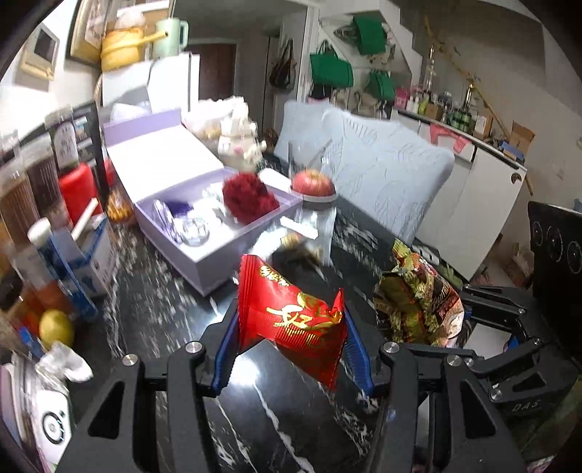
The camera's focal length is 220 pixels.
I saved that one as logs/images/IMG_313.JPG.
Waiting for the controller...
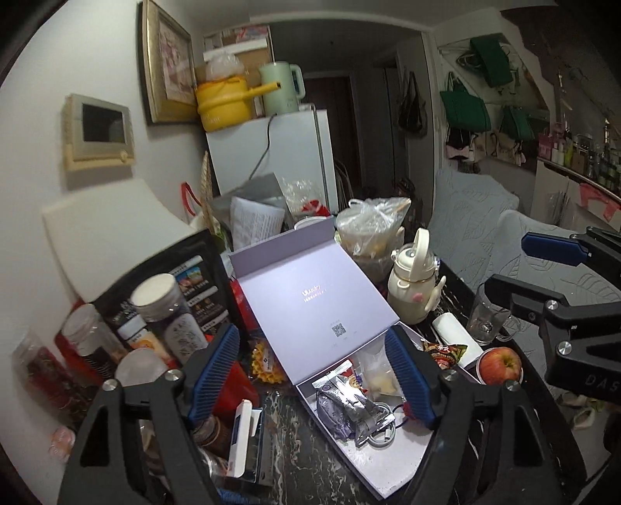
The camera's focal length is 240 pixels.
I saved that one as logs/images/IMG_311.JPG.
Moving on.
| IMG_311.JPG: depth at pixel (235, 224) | 22.4 inches. |
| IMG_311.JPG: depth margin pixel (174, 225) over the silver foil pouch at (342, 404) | 8.5 inches. |
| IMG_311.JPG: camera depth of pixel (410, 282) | 15.9 inches. |
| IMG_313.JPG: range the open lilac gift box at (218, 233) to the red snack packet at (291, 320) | 12.2 inches. |
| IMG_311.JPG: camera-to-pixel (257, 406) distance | 13.5 inches. |
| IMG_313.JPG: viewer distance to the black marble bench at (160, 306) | 9.7 inches. |
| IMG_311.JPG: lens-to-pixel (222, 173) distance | 35.6 inches. |
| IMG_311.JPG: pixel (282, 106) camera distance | 32.1 inches. |
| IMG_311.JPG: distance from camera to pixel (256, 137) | 33.4 inches. |
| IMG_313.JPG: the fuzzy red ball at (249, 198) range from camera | 13.7 inches. |
